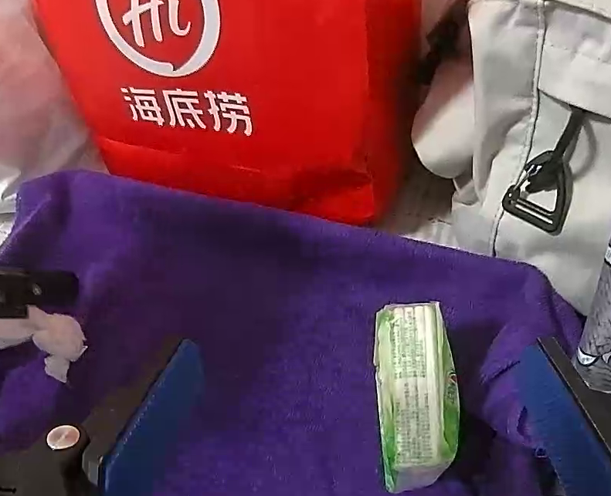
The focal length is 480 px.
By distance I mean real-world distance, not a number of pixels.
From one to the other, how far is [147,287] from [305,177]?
0.122 metres

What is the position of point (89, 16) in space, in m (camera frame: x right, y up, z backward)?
(-0.132, 0.133, -0.237)

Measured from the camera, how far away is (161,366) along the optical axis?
0.097 metres

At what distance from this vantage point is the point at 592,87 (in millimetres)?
171

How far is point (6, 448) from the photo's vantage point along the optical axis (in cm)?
21.9

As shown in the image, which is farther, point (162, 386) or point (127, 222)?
point (127, 222)

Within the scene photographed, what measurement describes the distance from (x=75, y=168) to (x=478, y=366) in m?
0.333

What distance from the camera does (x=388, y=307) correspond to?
20.3cm

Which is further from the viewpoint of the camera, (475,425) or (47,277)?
(47,277)

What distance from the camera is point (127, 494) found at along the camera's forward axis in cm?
7.3

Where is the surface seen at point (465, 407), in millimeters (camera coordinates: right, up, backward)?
(73, -76, -204)

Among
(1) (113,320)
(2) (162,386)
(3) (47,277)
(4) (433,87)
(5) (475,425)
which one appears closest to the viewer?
(2) (162,386)

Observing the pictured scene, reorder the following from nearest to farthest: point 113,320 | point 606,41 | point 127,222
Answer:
point 606,41 < point 113,320 < point 127,222

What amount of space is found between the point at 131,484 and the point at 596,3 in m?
0.225

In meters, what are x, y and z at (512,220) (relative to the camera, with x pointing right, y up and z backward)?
(0.104, 0.013, -0.225)

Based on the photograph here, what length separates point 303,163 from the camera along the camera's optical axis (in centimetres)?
26.2

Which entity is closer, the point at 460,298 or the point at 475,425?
the point at 475,425

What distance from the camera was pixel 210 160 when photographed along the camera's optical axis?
28.8 centimetres

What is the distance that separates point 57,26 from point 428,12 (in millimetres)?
243

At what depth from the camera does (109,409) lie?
3.30 inches

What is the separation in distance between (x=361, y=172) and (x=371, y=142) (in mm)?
19

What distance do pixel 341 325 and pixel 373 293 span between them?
25 millimetres

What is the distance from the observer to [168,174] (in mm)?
319
